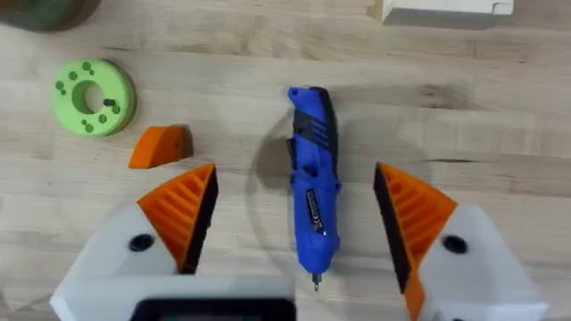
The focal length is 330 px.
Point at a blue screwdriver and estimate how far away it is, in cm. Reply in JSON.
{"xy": [314, 142], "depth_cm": 34.0}
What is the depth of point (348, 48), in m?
0.366
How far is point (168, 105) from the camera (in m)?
0.382
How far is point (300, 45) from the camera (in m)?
0.369
